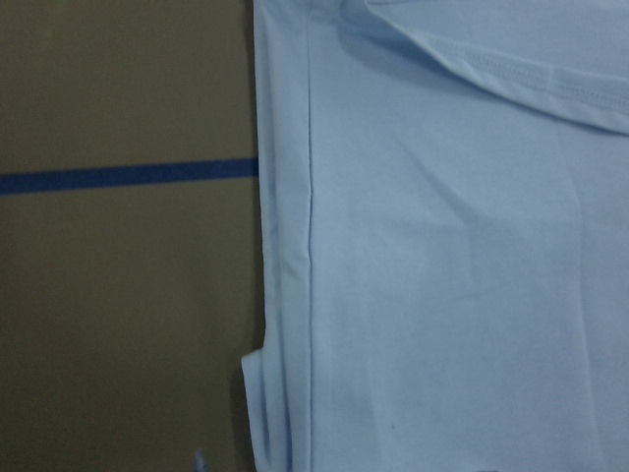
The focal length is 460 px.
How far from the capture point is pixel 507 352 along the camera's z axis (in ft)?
0.692

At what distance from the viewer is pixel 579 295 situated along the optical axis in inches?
8.85

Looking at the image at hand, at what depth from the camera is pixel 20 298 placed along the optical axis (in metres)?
0.191

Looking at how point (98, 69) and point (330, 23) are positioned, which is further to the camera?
point (330, 23)

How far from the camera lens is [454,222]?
8.84 inches

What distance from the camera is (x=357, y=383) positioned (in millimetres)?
197

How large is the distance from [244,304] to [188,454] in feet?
0.209

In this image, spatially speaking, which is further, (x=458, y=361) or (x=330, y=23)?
(x=330, y=23)

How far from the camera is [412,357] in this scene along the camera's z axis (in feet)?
0.666

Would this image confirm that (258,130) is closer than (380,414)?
No

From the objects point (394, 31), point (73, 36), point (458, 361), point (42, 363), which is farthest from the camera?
point (394, 31)

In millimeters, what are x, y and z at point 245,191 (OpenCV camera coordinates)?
(-33, -23, 217)

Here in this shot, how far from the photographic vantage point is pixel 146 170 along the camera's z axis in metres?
0.213

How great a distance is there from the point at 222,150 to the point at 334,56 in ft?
0.264

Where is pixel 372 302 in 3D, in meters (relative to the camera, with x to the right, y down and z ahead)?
(0.026, 0.029, 0.207)

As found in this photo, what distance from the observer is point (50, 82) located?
21.9 cm

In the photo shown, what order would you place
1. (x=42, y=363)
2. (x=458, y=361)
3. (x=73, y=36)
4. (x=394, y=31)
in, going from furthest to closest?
(x=394, y=31)
(x=73, y=36)
(x=458, y=361)
(x=42, y=363)

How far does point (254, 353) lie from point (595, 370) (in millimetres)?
161

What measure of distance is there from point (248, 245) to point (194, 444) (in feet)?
0.282

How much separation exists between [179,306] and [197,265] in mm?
19

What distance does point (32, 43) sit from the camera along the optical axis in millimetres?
224

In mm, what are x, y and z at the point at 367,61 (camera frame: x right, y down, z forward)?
(28, -95, 245)

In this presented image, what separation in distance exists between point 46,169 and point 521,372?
0.236 m
